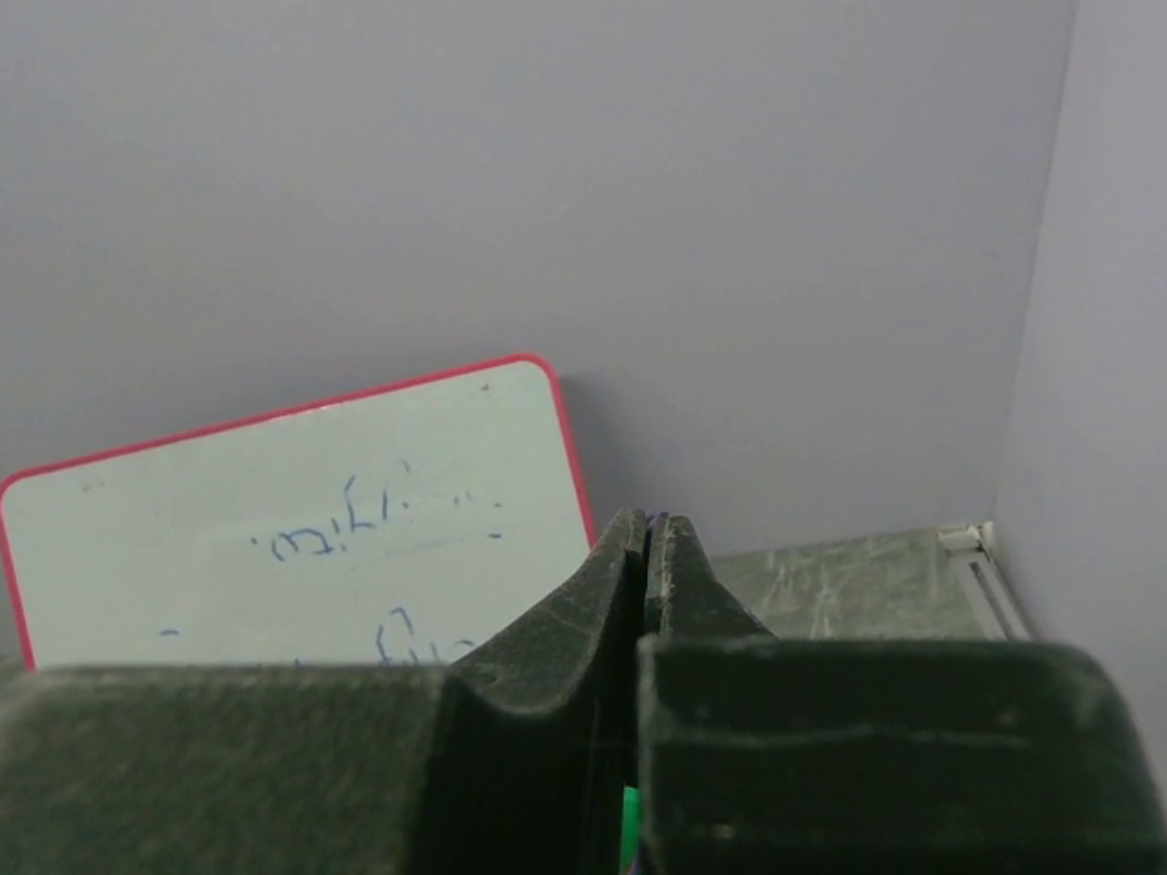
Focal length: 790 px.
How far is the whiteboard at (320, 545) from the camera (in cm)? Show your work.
Real size ≈ 41.8 cm
Endpoints: (17, 617), (581, 485)
Size in the image = √((581 - 17)² + (617 - 485)²) = 579 px
Depth = focal length × real size / size in the image = 790 × 41.8 / 579 = 57.0 cm
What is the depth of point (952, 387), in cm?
69.0
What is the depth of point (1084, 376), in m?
0.573
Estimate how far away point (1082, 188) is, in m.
0.540
